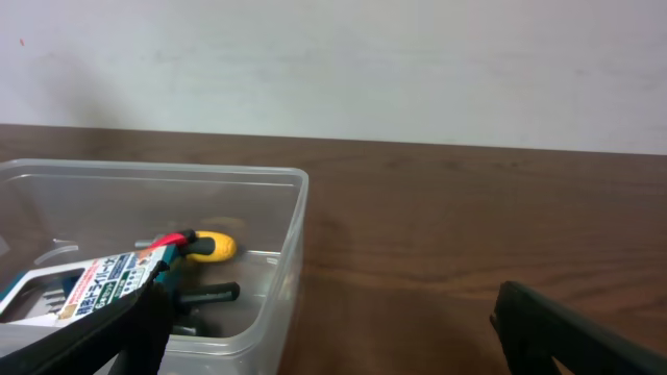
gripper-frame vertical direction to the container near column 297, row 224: Down
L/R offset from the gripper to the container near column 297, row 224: Left: 1.0 inches
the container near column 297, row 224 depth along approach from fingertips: 5.7 inches
